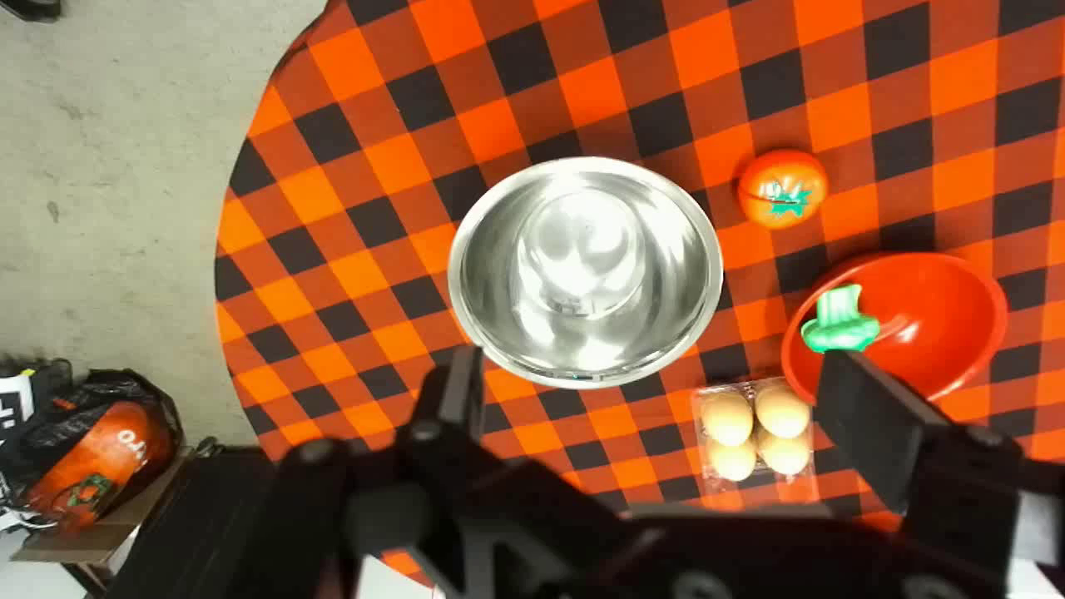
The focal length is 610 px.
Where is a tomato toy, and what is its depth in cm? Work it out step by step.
Pixel: (782, 188)
Edge pixels: (770, 152), (795, 224)
Size in the image = √((795 − 770)² + (224 − 152)²) = 76 px
Real size ≈ 5.6 cm
Distance = focal length × real size / size in the image = 610 × 5.6 / 76 = 44.9 cm
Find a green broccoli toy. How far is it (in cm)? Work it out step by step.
Pixel: (840, 321)
Edge pixels: (804, 342), (860, 312)
Size in the image = √((860 − 804)² + (342 − 312)²) = 64 px
Real size ≈ 5.3 cm
Distance = focal length × real size / size in the image = 610 × 5.3 / 64 = 50.5 cm
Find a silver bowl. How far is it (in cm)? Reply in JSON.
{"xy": [582, 249], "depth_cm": 51.3}
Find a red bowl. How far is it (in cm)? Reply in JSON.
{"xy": [948, 316], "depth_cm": 51.1}
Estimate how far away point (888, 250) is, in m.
0.502
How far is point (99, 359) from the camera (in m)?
1.727
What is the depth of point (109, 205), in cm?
145.1
